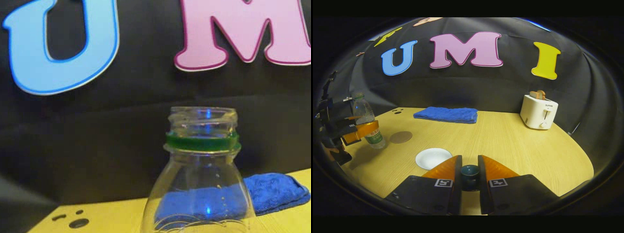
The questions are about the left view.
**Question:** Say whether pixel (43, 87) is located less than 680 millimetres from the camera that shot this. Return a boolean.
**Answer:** true

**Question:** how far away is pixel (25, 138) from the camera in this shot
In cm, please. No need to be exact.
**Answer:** 52 centimetres

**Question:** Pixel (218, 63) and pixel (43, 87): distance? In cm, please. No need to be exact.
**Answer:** 40 centimetres

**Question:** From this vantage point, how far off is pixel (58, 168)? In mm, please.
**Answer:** 531 millimetres

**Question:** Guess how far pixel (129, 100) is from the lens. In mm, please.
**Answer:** 494 millimetres

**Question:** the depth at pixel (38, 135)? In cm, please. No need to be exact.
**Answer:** 51 centimetres

